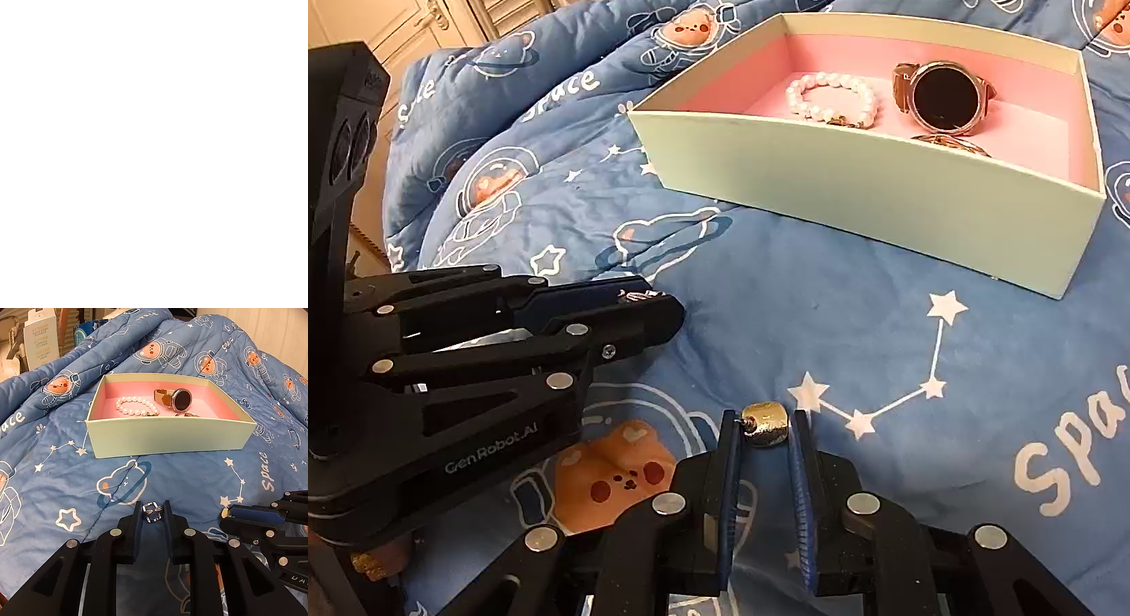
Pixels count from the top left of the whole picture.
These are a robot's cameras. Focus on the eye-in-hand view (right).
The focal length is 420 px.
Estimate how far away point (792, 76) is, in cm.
26.6
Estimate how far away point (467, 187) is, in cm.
24.9
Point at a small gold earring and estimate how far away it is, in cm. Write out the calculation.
Position in the image: (766, 425)
Edge pixels: (764, 402), (764, 446)
Apparent size = 446 − 402 = 44 px
Real size ≈ 1.3 cm
Distance from the camera = focal length × real size ÷ apparent size = 420 × 1.3 ÷ 44 = 12.4 cm
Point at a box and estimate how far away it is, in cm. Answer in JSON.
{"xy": [872, 196], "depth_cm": 14.1}
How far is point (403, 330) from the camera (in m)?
0.105
